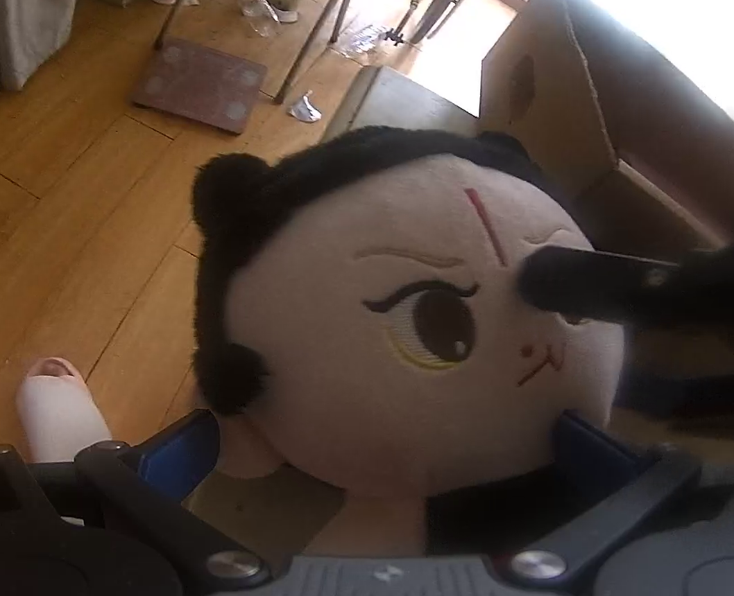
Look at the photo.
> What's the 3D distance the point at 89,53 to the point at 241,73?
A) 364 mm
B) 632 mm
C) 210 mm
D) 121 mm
A)
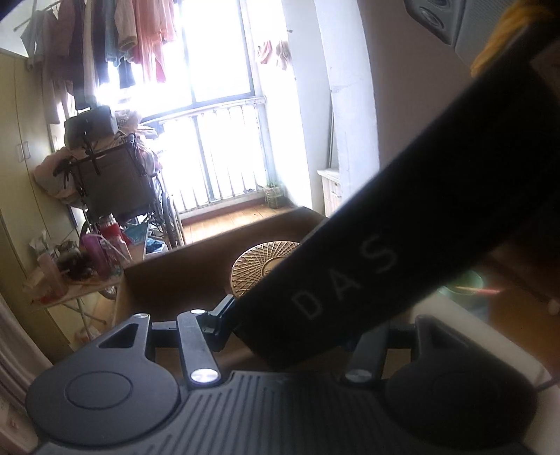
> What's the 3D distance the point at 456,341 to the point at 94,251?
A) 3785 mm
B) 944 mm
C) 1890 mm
B)
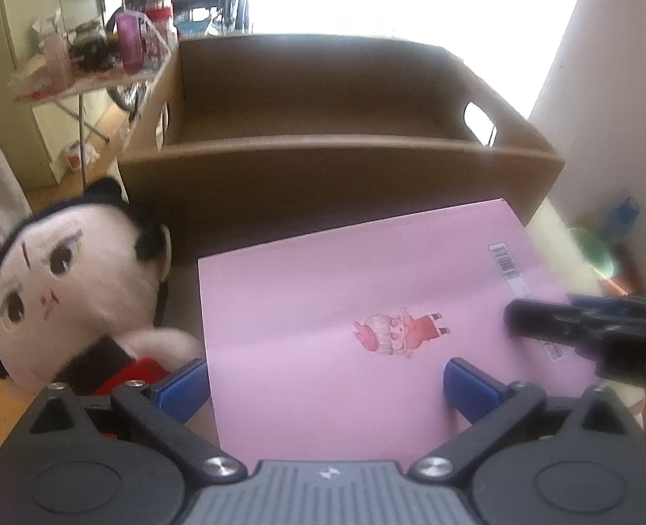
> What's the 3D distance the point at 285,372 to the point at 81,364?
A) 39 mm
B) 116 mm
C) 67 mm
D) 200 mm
B)
